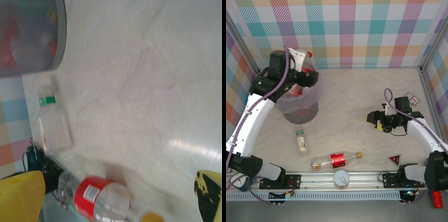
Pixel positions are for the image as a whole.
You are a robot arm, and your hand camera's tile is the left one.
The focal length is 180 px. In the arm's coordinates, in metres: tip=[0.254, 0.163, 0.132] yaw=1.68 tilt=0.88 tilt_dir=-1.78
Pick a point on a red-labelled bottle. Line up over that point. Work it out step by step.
Red-labelled bottle: pixel (97, 199)
Where the gripper would land: (216, 129)
Gap right in the image: about -0.131 m
Gap up in the image: about -0.128 m
Image right, in the arm's axes = (cos(yaw), sin(yaw)) = (cos(1.68), sin(1.68)) = (-0.109, 0.994)
Image up, in the arm's axes = (-sin(yaw), cos(yaw)) = (-0.994, -0.109)
Move = gap right * image right + gap up * image up = -0.131 * (-0.109, 0.994) + (-0.128) * (-0.994, -0.109) = (0.142, -0.116) m
New position = tip + move = (0.254, 0.163) + (0.142, -0.116) = (0.396, 0.047) m
Length of the move = sqrt(0.142^2 + (-0.116)^2) = 0.183 m
Lined up already (within 0.02 m)? 0.183 >= 0.02, so no
